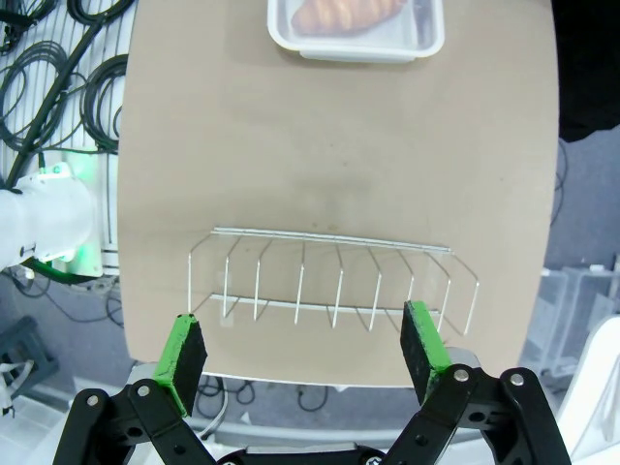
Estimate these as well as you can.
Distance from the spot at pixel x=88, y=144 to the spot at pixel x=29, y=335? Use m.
About 1.663 metres
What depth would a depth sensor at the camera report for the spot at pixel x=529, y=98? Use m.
About 0.384 metres
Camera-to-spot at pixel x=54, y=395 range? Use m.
About 1.563 metres
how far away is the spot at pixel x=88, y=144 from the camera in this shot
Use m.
About 0.521 metres
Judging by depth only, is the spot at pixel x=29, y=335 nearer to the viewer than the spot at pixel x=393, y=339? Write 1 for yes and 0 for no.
0
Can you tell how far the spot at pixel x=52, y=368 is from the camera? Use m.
About 1.516 metres
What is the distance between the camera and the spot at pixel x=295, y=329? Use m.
About 0.448 metres
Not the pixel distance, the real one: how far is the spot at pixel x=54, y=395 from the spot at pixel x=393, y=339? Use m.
About 2.172 metres
